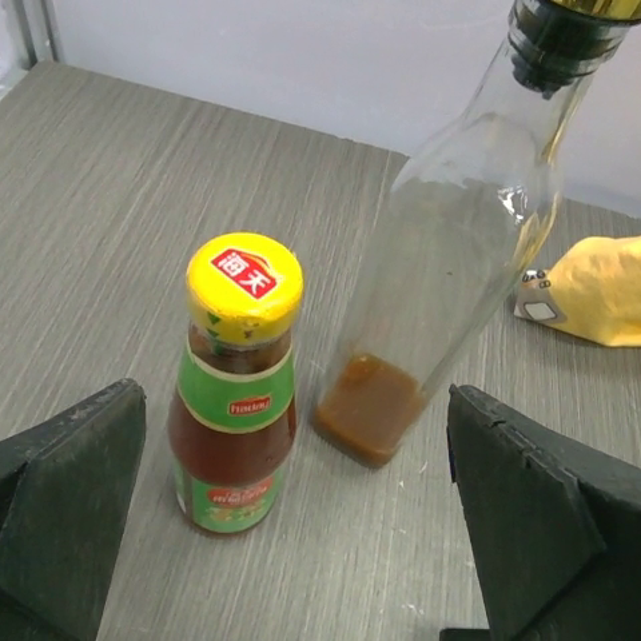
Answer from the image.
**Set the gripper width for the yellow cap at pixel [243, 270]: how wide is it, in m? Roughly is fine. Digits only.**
0.03

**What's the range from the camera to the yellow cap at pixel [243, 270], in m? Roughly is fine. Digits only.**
0.16

